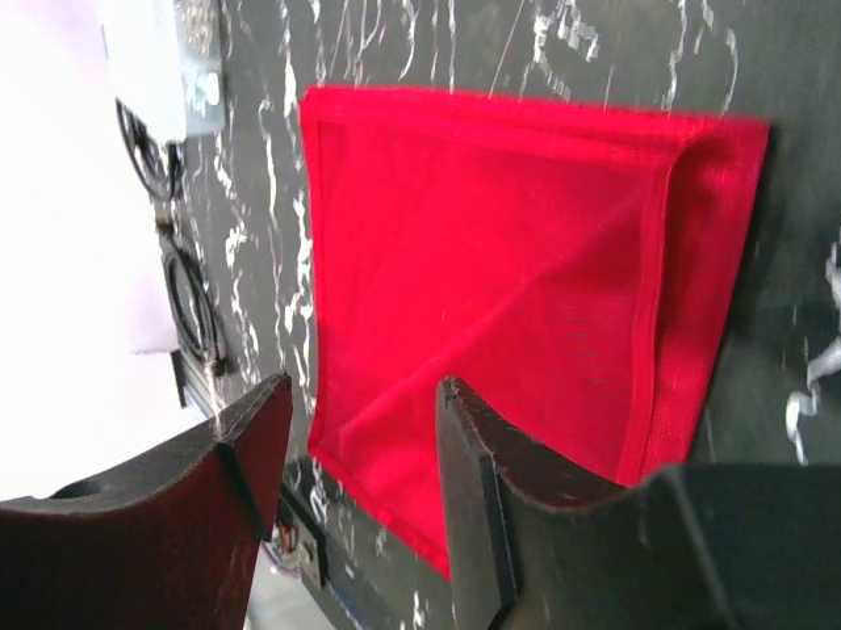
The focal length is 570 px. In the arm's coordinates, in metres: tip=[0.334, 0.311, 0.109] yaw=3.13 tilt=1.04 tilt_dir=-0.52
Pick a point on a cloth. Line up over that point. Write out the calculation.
Cloth: pixel (528, 223)
Going straight down, the gripper lands at: (578, 308)
Error right in the picture ≈ -0.027 m
Error up in the picture ≈ 0.024 m
Picture right, in the arm's axes = (cos(yaw), sin(yaw)) = (cos(3.13), sin(3.13)) = (-1.000, 0.012)
Picture up, in the arm's axes = (-sin(yaw), cos(yaw)) = (-0.012, -1.000)
Move = error right × picture right + error up × picture up = -0.027 × (-1.000, 0.012) + 0.024 × (-0.012, -1.000) = (0.027, -0.024) m
Goal = tip + move = (0.334, 0.311) + (0.027, -0.024) = (0.361, 0.287) m
Length of the move = √(0.027² + (-0.024)²) = 0.036 m
Lined up to begin with (within 0.02 m)? 0.036 ≥ 0.02, so no
